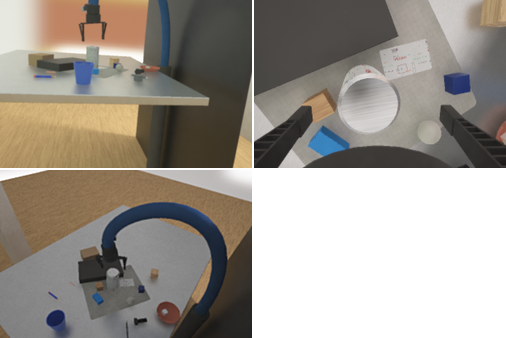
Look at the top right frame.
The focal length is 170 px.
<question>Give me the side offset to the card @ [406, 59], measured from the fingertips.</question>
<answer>5.2 cm right, more or less.</answer>
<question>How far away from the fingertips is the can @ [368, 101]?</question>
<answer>2.9 cm.</answer>
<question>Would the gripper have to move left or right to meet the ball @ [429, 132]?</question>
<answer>right</answer>
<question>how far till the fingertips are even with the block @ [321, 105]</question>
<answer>10.3 cm from the fingertips.</answer>
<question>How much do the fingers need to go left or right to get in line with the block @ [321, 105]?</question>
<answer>Around 8.2 cm left.</answer>
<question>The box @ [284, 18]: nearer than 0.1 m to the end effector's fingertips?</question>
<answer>no</answer>
